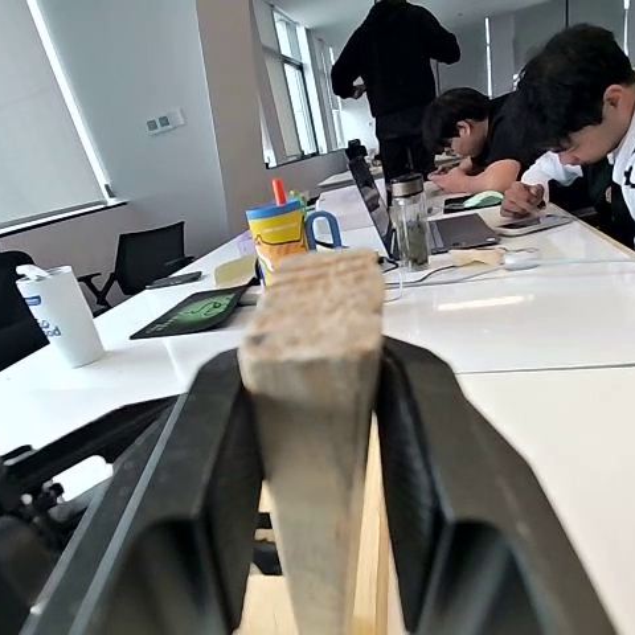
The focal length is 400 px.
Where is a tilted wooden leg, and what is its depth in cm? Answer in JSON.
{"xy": [312, 385], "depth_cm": 7.2}
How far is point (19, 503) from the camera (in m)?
0.153
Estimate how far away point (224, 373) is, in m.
0.075
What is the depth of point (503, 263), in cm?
64.6
